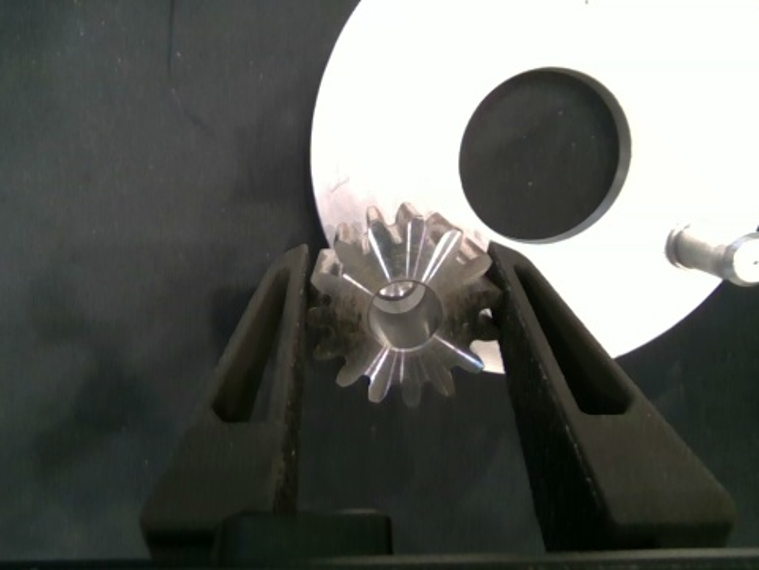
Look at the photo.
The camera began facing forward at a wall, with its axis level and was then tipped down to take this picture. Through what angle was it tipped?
Around 75°.
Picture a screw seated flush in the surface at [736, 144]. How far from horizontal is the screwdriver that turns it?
Around 88°.
